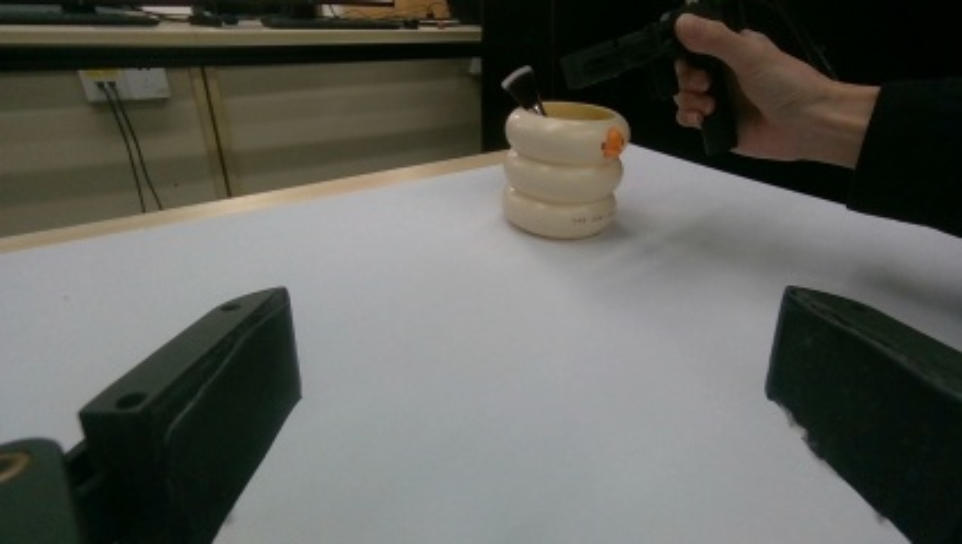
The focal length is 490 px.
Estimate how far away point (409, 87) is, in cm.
174.2
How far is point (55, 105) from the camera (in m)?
1.14
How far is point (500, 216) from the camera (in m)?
0.46
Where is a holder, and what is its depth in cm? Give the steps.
Position in the image: (566, 171)
Opposite edges: (504, 166), (622, 173)
Span in the image = √((622 - 504)² + (173 - 166)²) = 118 px
True span ≈ 9.7 cm
Depth = focal length · true span / span in the image = 490 · 9.7 / 118 = 40.3 cm
